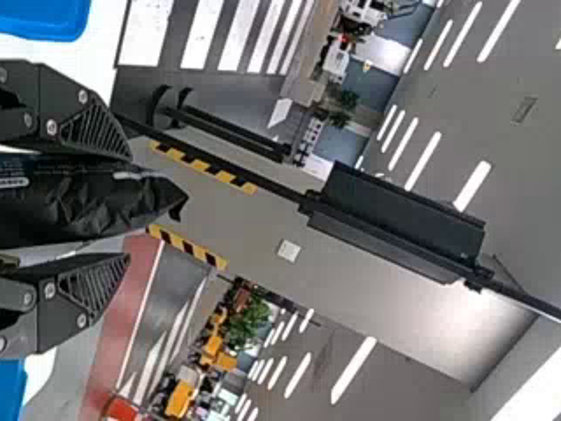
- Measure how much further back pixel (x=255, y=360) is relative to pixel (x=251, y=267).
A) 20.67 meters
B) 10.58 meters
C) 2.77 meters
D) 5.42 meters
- D
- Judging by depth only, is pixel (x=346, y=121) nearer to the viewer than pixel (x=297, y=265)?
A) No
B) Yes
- A
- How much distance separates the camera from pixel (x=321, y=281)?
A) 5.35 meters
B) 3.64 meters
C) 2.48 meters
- C
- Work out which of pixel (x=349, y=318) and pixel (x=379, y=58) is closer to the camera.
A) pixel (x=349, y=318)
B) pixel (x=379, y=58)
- A
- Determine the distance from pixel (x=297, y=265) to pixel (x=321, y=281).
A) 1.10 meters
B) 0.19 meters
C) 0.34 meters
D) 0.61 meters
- B
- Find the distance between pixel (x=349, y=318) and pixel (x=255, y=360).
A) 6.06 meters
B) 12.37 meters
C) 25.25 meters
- A
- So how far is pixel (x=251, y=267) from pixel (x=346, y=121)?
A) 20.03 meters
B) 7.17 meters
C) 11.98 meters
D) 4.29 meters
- B
